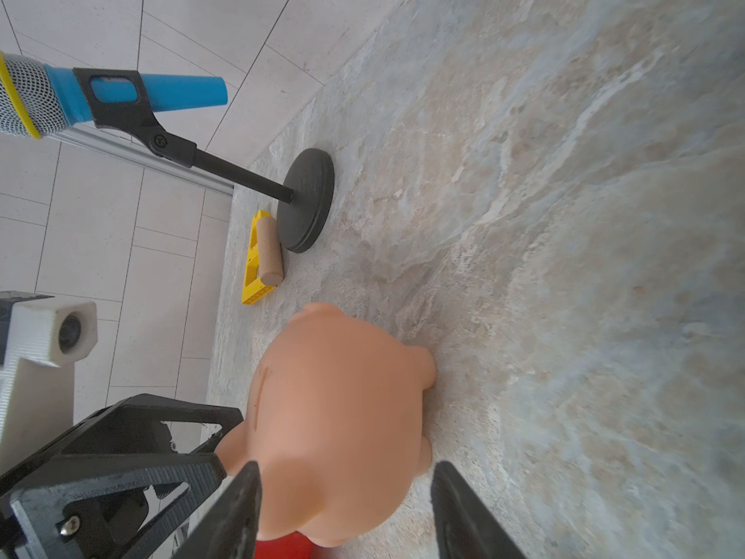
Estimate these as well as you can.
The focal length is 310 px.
tool-frame planar end effector move to the stand near [307, 201]: Left by 48 millimeters, then up by 19 millimeters
forward TCP travel left to the stand near [307, 201]: 300 millimeters
lateral gap from the gripper to the wooden cylinder near [269, 252]: Left by 105 millimeters
the wooden cylinder near [269, 252] depth (from camera): 414 millimeters
